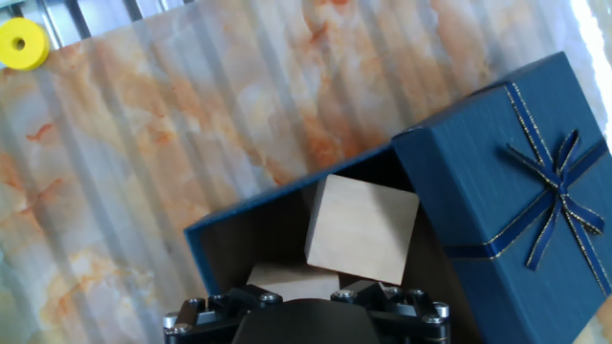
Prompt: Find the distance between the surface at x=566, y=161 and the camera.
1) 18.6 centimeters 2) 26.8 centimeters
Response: 2)

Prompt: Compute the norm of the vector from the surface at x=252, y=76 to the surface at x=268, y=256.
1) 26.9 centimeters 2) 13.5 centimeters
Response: 2)

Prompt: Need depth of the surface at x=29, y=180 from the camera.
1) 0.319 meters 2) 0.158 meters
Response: 1)

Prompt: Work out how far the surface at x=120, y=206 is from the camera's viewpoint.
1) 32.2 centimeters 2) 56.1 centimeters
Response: 1)

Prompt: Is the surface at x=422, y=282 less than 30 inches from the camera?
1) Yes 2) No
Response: 1)

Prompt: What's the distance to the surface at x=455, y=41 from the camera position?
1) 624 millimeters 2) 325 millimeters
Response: 2)

